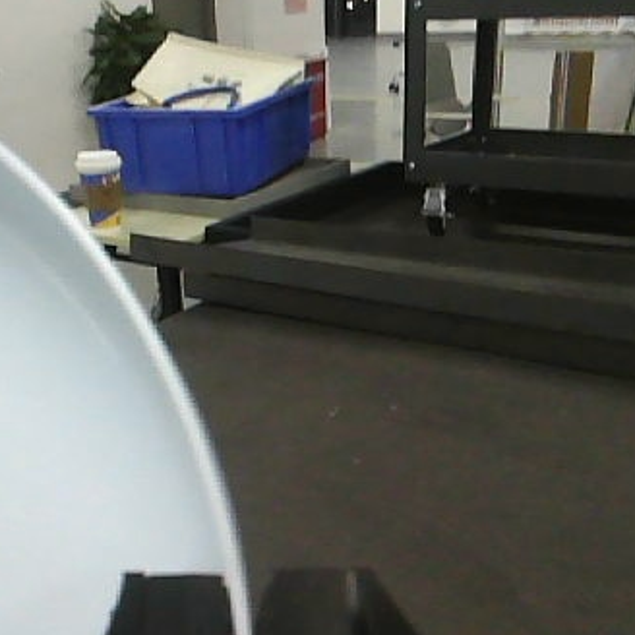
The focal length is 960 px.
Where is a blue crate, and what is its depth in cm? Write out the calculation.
Pixel: (210, 153)
Opposite edges: (201, 112), (210, 195)
Apparent span = sqrt((210 - 201)^2 + (195 - 112)^2) = 83 px
Actual span: about 15.0 cm
Depth = focal length * actual span / apparent span = 960 * 15.0 / 83 = 173.5 cm
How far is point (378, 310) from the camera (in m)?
1.111
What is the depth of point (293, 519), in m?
0.772
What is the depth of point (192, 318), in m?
1.216
